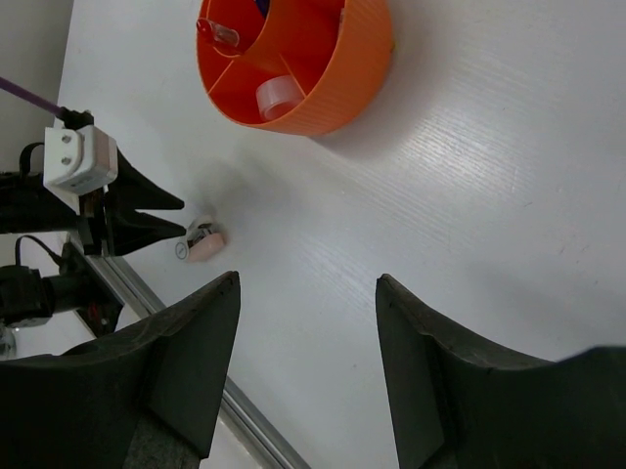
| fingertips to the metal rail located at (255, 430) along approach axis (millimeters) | 29 |
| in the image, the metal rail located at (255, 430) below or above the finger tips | below |
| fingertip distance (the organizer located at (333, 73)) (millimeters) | 164 |
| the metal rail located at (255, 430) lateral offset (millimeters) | 73 to the left |
